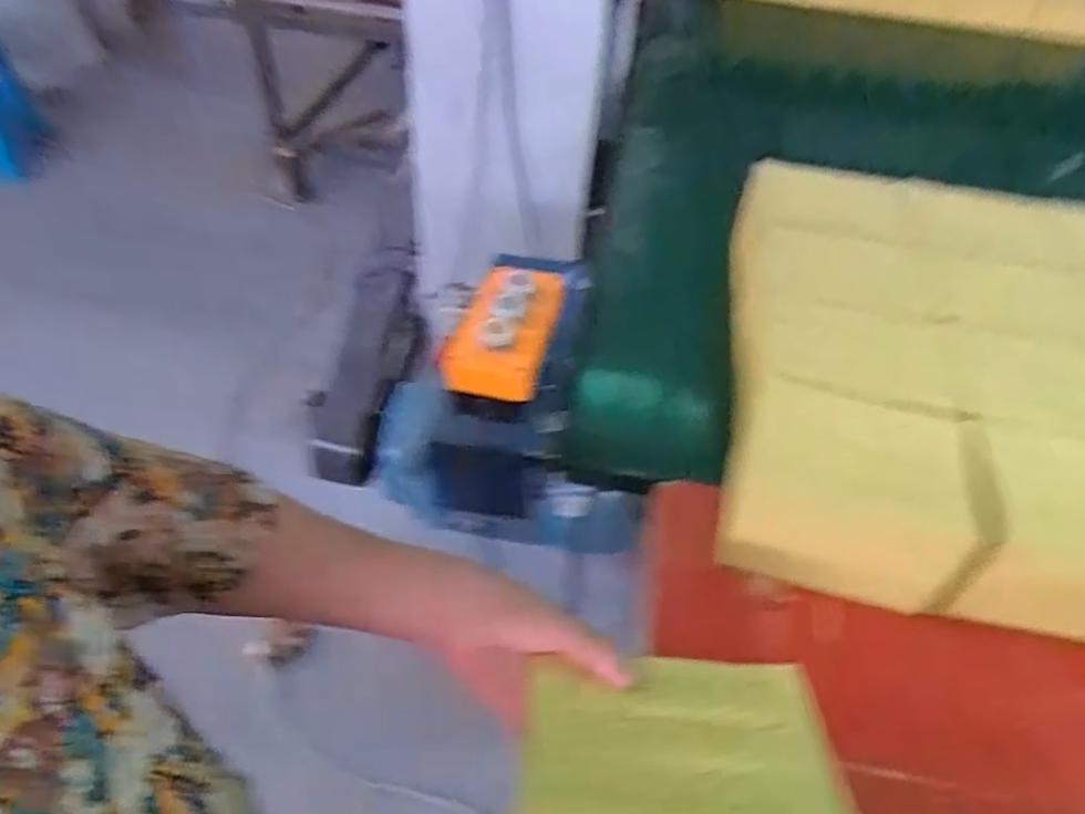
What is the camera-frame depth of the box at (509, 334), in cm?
68.0
